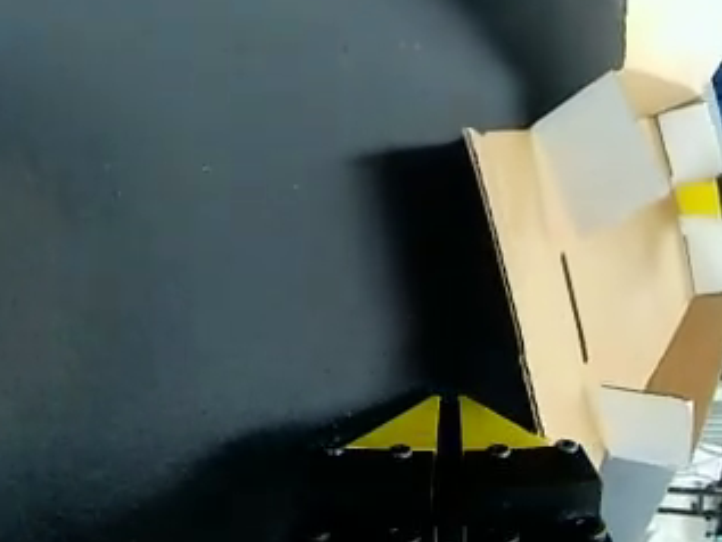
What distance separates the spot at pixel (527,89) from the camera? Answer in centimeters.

15.7 cm

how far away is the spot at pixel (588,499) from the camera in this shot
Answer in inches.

2.7 in

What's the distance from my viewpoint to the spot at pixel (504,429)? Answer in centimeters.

9.0 cm

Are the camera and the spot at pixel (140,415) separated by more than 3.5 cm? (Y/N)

Y

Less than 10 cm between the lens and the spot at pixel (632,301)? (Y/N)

N

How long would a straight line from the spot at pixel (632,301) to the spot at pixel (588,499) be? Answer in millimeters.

156 mm

